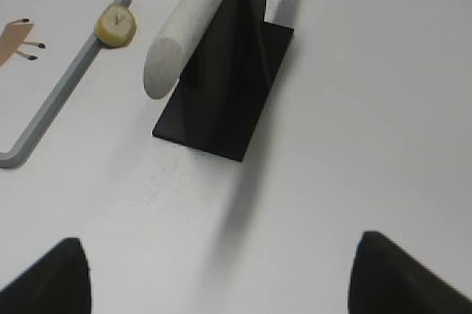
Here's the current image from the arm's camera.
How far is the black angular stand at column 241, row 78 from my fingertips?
Approximately 33.0 cm

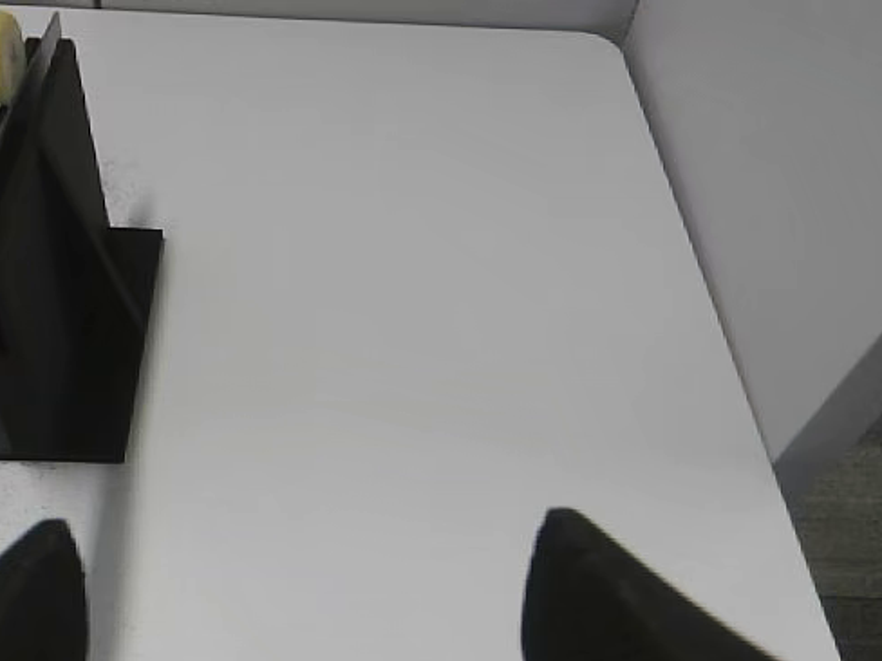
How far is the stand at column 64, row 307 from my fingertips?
Approximately 31.1 cm

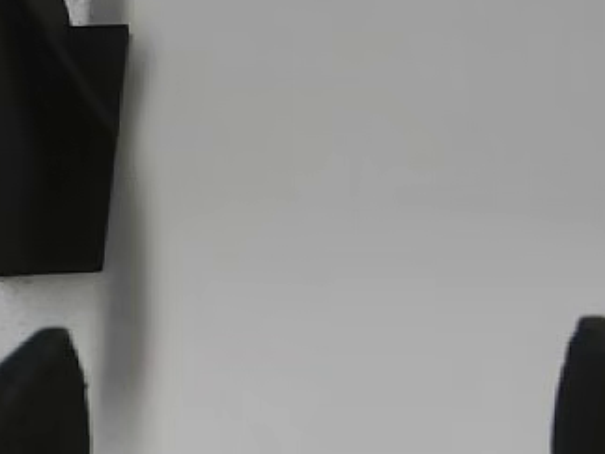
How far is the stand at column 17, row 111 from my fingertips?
Approximately 29.9 cm

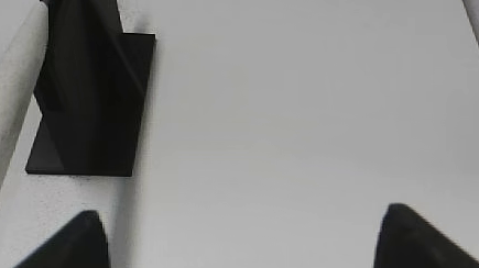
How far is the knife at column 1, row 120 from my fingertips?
Approximately 17.4 cm

